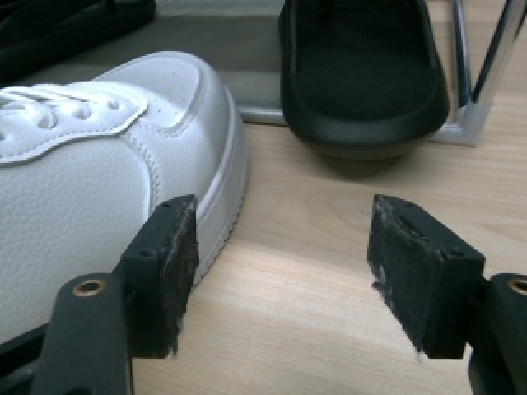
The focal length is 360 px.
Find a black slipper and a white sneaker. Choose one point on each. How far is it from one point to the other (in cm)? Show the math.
Black slipper: pixel (363, 91), depth ≈ 19.4 cm
White sneaker: pixel (46, 163), depth ≈ 10.5 cm
Difference in the image plane ≈ 12.9 cm
Depth difference = 19.4 − 10.5 = 8.9 cm
Straight-line distance = √(difference in the image plane² + depth difference²) = √(12.9² + 8.9²) = 15.7 cm
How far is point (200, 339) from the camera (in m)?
0.141
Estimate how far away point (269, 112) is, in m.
0.241
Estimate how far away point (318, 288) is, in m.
0.152
